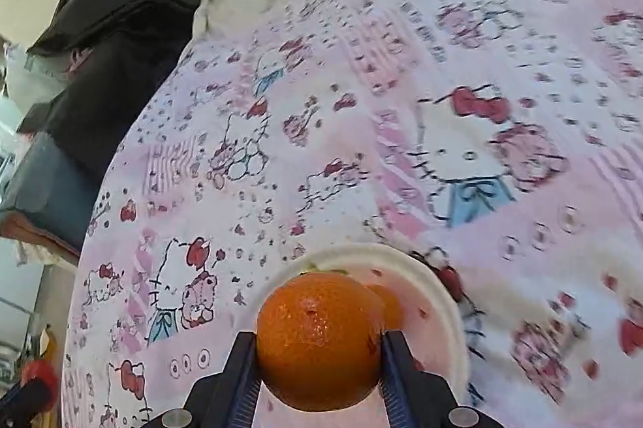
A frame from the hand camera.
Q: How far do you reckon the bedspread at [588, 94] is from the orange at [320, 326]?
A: 27.9 cm
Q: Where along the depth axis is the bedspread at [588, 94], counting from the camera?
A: 24.3 cm
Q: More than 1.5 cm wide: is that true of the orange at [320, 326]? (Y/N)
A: Y
